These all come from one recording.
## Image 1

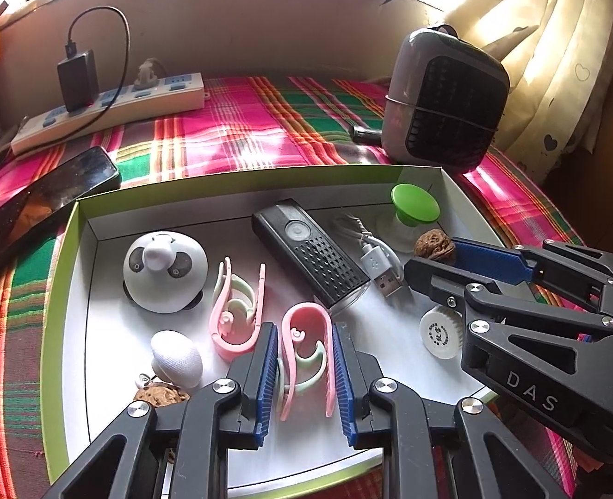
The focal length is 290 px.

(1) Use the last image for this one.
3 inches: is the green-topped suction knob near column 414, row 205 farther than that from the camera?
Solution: yes
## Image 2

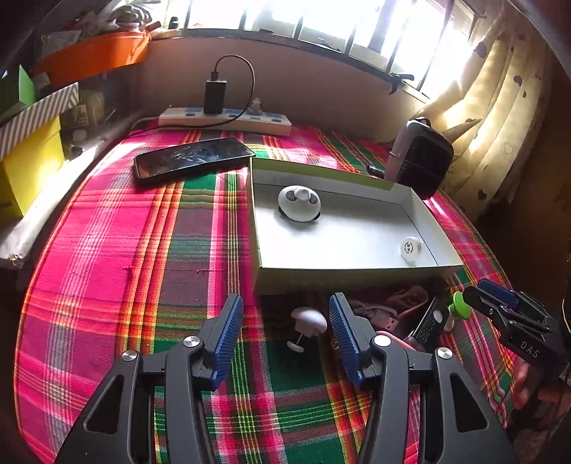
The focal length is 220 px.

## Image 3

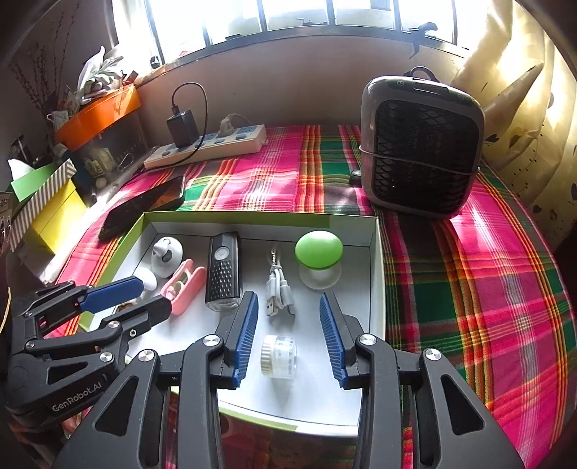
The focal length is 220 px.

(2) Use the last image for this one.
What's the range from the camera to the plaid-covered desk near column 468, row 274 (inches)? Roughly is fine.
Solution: Depth: 6 inches.
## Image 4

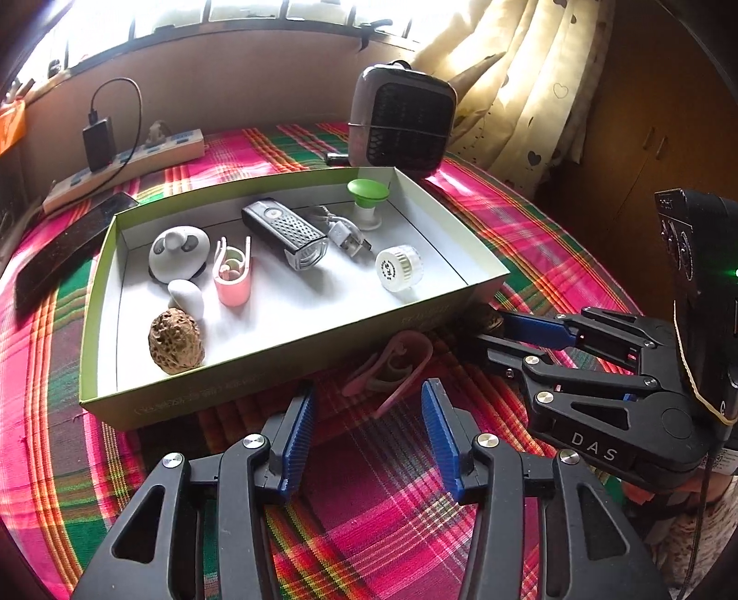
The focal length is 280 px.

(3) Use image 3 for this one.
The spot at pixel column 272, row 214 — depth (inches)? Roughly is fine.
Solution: Roughly 7 inches from the viewpoint.
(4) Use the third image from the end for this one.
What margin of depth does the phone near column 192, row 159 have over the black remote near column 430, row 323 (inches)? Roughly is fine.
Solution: Just about 4 inches.
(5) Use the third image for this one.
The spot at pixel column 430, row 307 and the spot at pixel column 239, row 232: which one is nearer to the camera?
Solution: The spot at pixel column 430, row 307 is closer.
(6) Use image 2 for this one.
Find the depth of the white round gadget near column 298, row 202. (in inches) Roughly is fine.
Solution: Close to 9 inches.
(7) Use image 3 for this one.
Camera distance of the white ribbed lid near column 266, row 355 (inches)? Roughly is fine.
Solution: About 4 inches.
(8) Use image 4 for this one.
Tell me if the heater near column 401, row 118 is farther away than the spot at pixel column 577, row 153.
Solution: no
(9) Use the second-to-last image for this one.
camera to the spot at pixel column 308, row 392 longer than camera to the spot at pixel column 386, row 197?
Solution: no
